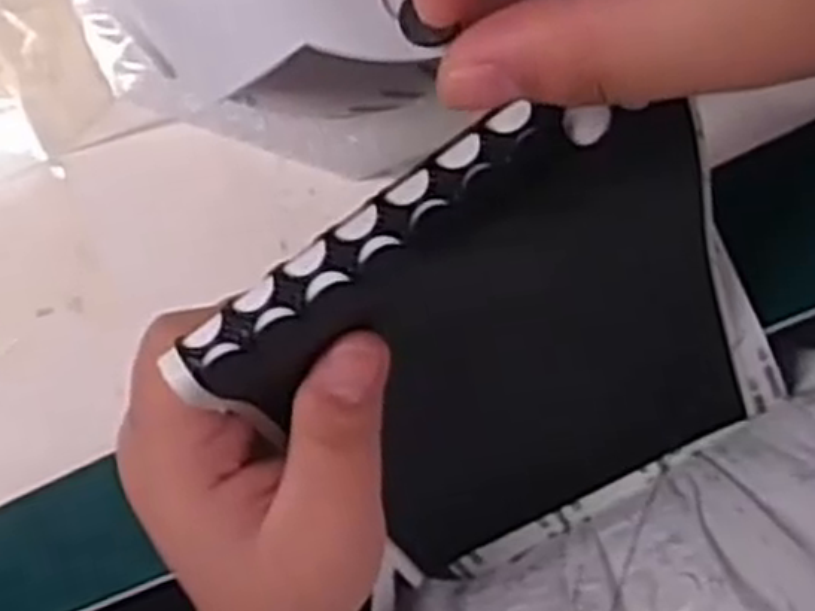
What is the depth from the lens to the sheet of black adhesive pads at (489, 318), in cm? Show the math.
Edge pixels: (188, 402), (684, 104)
Physical size across the view ≈ 15.2 cm
Size in pixels = sqrt((684 - 188)^2 + (402 - 104)^2) = 579 px
Focal length ≈ 1110 px
Distance = focal length * physical size / size in pixels = 1110 * 15.2 / 579 = 29.1 cm
